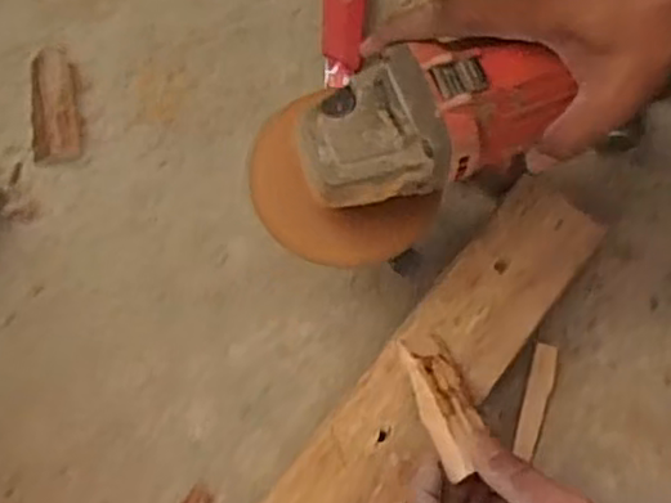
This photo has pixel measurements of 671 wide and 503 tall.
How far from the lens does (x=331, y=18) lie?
54.2 centimetres

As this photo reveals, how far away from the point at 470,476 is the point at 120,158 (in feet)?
0.983

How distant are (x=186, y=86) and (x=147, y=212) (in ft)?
0.295

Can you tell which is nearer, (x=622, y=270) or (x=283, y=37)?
(x=622, y=270)

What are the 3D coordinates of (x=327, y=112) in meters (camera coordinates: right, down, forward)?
(-0.004, -0.066, 0.386)

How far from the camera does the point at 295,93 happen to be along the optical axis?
0.547m

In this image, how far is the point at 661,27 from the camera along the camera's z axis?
1.126 ft

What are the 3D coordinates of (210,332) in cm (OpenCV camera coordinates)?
(-7.2, 4.7, 50.5)

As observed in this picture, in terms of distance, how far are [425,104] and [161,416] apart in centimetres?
24.4

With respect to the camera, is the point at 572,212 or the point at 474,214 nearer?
the point at 572,212

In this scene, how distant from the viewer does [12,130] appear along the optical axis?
0.563m

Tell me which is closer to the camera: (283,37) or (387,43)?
(387,43)

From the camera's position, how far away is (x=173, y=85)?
55.6 cm

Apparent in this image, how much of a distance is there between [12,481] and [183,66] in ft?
0.883

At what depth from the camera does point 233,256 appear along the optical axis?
1.692ft

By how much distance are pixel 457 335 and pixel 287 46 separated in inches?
9.31

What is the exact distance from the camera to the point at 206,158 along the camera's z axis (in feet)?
1.763

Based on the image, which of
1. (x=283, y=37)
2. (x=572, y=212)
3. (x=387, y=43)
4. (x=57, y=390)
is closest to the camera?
(x=387, y=43)

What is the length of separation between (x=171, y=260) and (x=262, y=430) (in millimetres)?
118

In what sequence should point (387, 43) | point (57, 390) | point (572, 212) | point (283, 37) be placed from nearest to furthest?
point (387, 43), point (572, 212), point (57, 390), point (283, 37)

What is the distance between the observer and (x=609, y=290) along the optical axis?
1.619 ft

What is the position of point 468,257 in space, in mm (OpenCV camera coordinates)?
(76, 4, 462)

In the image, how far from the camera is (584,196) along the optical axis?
0.506m
